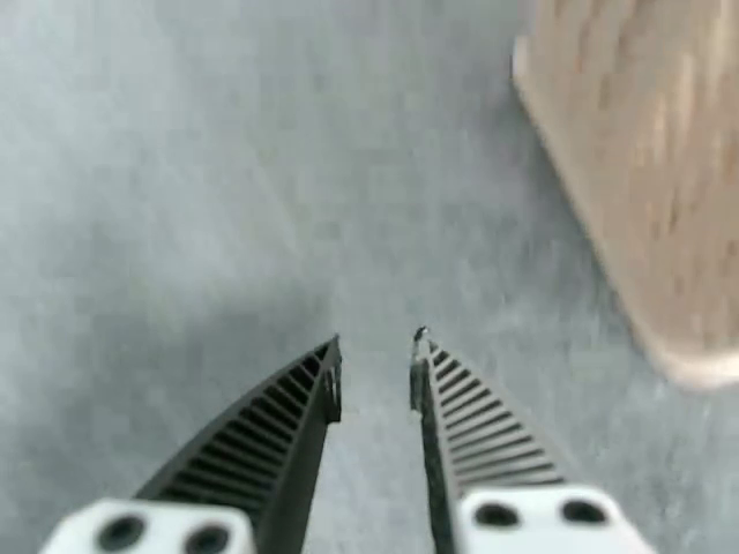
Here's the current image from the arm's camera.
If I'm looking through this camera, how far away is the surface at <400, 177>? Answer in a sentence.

Along the camera's viewing axis, the surface at <400, 177> is 20cm out.

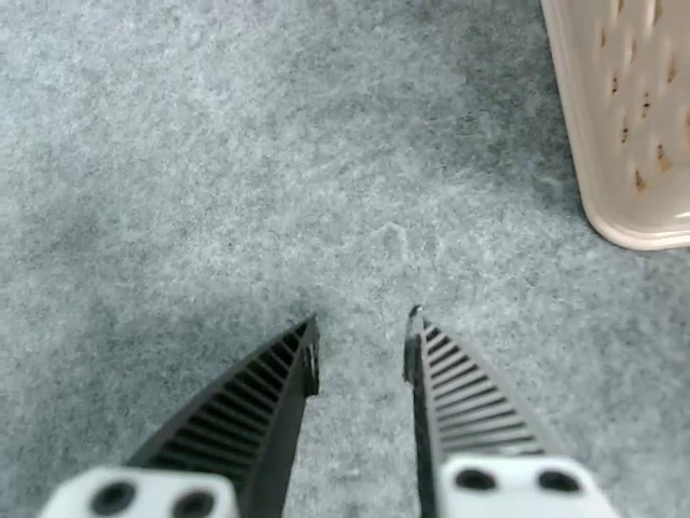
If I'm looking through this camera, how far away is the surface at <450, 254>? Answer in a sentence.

Along the camera's viewing axis, the surface at <450, 254> is 17cm out.

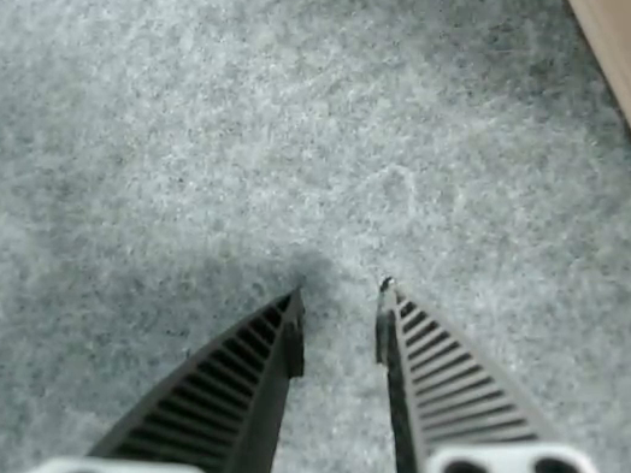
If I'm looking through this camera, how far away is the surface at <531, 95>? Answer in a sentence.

Along the camera's viewing axis, the surface at <531, 95> is 15cm out.

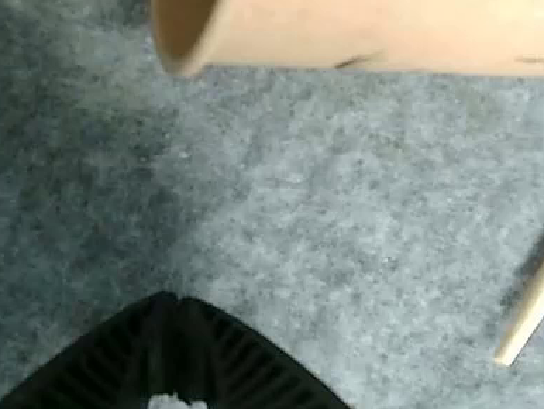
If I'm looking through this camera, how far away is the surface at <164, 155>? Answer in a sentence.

Along the camera's viewing axis, the surface at <164, 155> is 13cm out.

